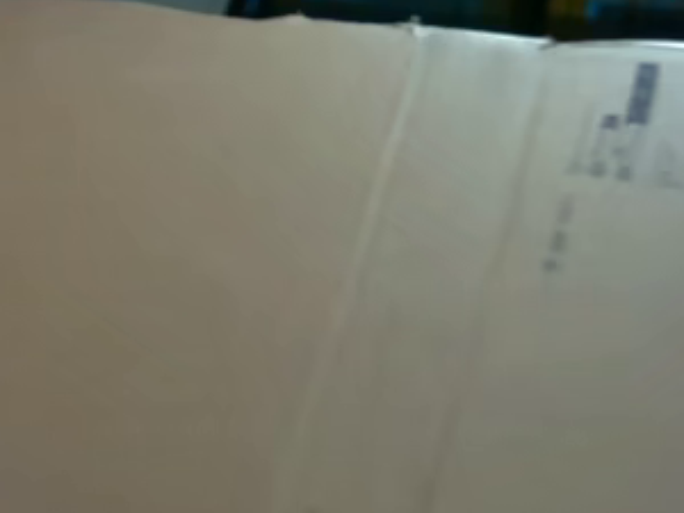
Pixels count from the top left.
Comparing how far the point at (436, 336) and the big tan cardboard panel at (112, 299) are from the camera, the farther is the big tan cardboard panel at (112, 299).
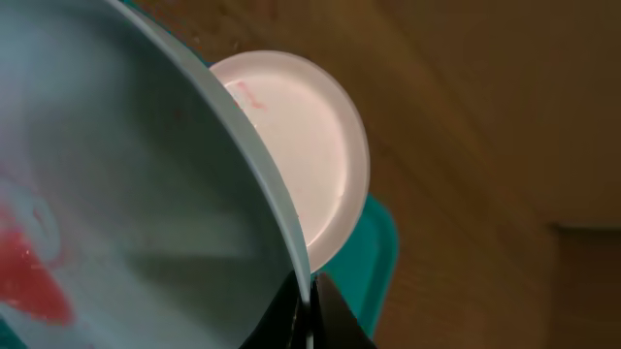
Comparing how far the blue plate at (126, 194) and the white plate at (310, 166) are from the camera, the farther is the white plate.
